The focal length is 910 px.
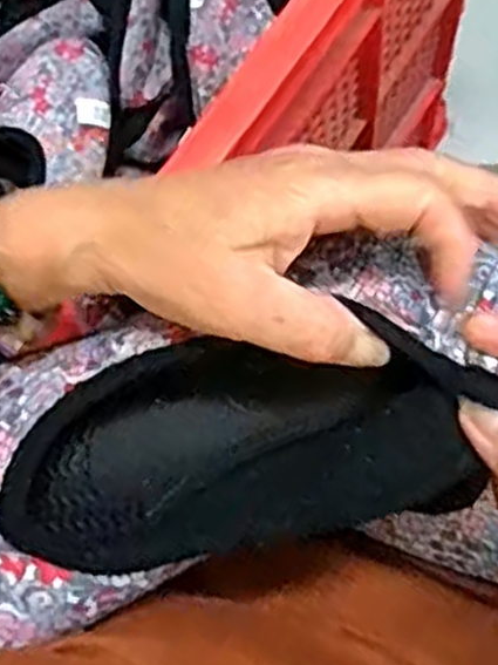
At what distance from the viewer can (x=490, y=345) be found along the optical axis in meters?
0.283

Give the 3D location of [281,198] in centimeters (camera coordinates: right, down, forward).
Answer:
(1.0, -4.2, 27.9)

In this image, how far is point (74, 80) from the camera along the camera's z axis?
69.8 cm

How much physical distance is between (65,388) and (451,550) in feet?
0.580

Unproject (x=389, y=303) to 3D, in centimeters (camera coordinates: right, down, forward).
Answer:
(4.9, -1.1, 31.4)

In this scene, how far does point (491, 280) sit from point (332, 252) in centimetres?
5.9

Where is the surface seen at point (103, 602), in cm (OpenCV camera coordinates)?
(-4.7, 8.6, 30.7)

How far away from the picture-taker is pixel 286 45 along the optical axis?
47.0 centimetres

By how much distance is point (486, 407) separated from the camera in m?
0.287

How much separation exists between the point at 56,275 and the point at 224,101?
19.6 centimetres

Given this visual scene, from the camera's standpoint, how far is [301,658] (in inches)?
12.45

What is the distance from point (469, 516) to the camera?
0.367 m

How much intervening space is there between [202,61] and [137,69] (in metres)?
0.095

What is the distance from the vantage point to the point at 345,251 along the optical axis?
0.328 metres

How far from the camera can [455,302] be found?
0.977 feet

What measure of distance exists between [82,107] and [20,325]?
41.6 cm

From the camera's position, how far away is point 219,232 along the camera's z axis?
281mm
